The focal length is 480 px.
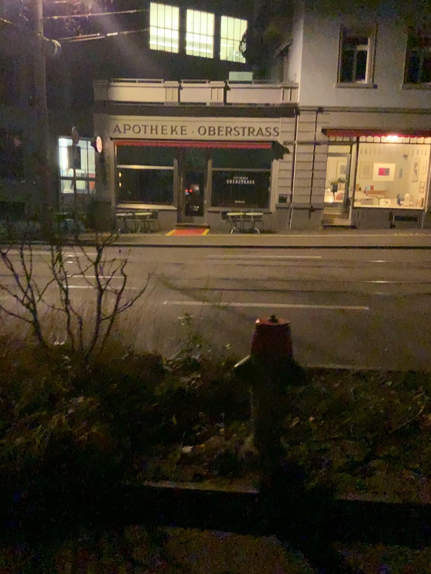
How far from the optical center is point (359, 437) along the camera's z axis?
2705 mm

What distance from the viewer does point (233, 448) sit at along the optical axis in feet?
8.35

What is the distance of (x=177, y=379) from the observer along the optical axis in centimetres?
323

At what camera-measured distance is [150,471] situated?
2439 millimetres

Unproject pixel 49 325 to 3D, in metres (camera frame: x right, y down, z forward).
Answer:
(-1.15, 0.31, 3.34)

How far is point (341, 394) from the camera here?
3.19m

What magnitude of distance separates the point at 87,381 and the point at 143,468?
0.79m

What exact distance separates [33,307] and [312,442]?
1839 mm

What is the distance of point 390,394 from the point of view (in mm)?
3143

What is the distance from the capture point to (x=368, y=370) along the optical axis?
353 centimetres

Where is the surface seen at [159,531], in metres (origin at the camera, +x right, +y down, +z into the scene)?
(-0.25, 1.12, 2.13)

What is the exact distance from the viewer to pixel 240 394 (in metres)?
2.96

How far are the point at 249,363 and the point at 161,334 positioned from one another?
1216mm

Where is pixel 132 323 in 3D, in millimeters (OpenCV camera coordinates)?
(-602, 310, 3510)

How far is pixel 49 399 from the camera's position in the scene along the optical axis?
292cm
